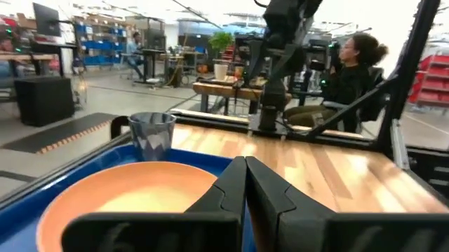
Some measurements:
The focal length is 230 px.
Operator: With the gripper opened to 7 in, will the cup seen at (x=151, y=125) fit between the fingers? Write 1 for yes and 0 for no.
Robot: 1
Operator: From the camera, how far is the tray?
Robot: 12.4 in.
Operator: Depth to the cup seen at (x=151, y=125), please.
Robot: 16.5 in.
